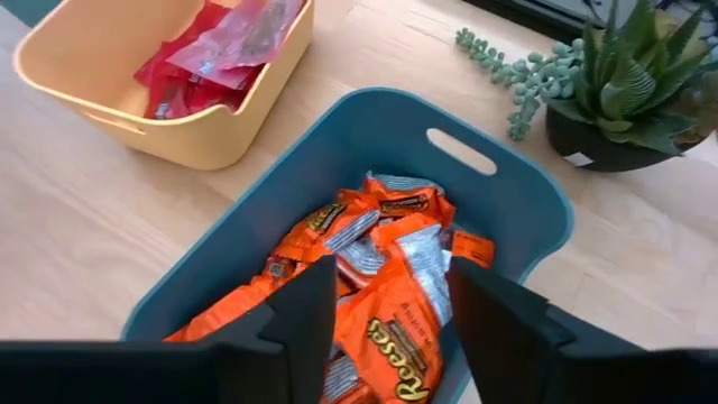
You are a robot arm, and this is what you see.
Seen from the wrist camera, the teal bin located at (367, 136) is offset from the fingertips by 6 mm left.
To be level with the teal bin located at (367, 136), the gripper must still advance 141 mm.
To line the gripper up with the teal bin located at (367, 136) in its own frame, it must move 14 mm up.
